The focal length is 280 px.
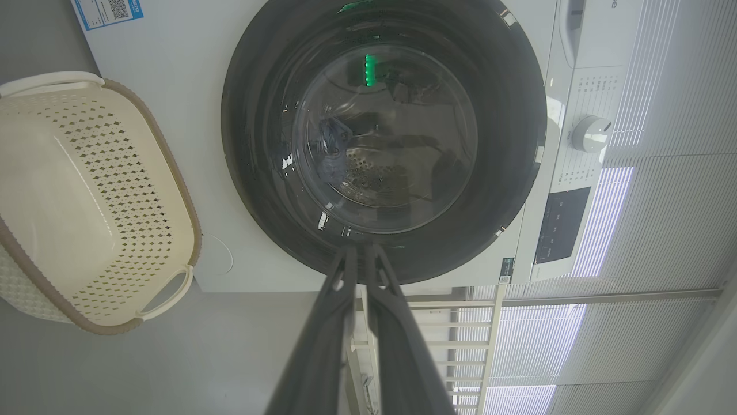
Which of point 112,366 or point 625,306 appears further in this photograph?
point 625,306

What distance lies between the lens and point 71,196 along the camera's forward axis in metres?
0.402

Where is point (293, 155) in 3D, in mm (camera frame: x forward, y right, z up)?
(466, -127, 112)

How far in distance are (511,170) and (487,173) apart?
0.033 m

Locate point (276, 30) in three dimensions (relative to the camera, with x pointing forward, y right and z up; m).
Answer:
(0.361, -0.125, 0.255)

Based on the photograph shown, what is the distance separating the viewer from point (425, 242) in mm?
502

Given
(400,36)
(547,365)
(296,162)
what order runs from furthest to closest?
(547,365)
(296,162)
(400,36)

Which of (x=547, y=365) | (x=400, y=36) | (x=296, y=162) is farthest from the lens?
(x=547, y=365)

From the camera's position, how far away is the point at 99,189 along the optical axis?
0.435m

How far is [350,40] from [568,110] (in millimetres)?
342

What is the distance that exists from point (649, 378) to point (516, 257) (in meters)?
0.833

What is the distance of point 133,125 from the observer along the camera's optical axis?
390 mm

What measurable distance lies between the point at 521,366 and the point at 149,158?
1088 mm

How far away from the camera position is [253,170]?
44.5cm

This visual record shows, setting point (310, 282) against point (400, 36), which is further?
point (310, 282)

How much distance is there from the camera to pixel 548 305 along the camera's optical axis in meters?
0.752

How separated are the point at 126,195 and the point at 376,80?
44.4 cm

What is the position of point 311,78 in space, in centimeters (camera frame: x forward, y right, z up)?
(41.0, -8.8, 21.4)

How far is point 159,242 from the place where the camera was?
0.472 meters

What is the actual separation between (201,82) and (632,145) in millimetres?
801

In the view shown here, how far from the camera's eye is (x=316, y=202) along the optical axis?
1.646 feet

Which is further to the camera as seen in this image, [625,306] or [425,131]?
[625,306]

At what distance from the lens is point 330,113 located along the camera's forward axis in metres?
0.450
